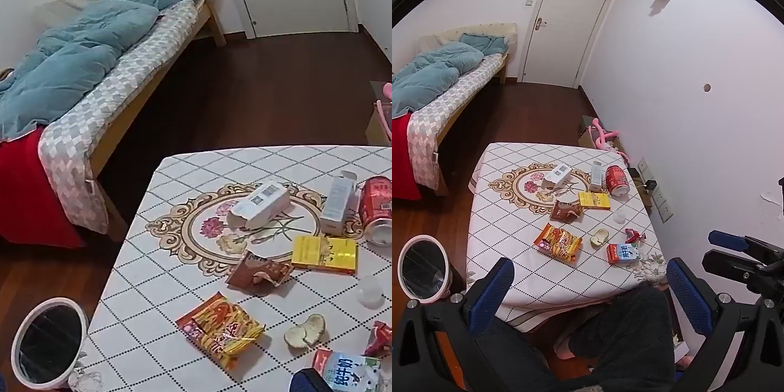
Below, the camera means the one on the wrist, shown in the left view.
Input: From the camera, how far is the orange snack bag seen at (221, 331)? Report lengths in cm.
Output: 41.9 centimeters
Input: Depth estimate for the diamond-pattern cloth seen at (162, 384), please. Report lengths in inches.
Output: 15.7 inches
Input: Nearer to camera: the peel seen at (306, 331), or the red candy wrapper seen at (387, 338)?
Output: The red candy wrapper
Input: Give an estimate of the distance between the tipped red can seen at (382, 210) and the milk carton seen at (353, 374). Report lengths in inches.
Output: 9.3 inches
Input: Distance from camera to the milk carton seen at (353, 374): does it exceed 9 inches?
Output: Yes
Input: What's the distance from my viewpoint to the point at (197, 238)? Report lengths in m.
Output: 0.576 meters
